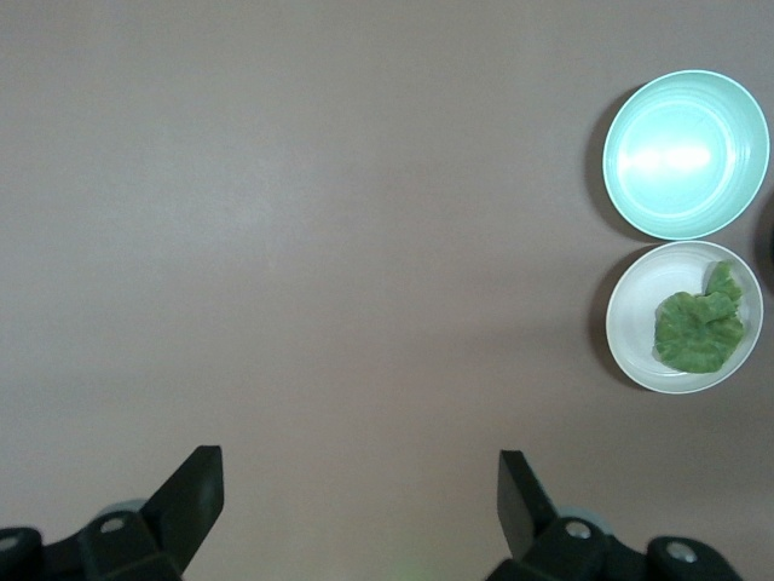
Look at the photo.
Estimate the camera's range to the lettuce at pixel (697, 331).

Roughly 603 mm.

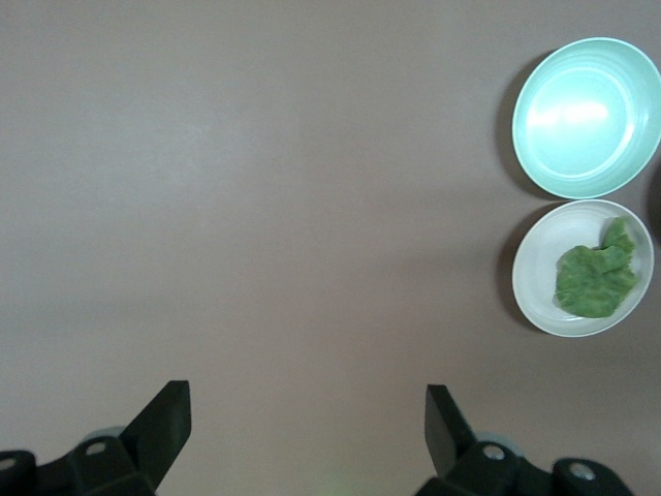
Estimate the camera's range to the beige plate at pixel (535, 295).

Roughly 577 mm.

